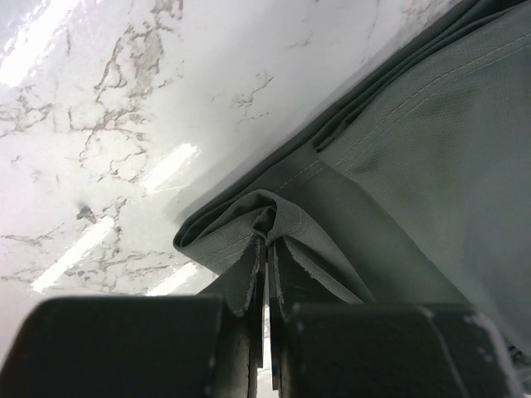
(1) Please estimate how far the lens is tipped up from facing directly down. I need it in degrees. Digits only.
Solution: 40
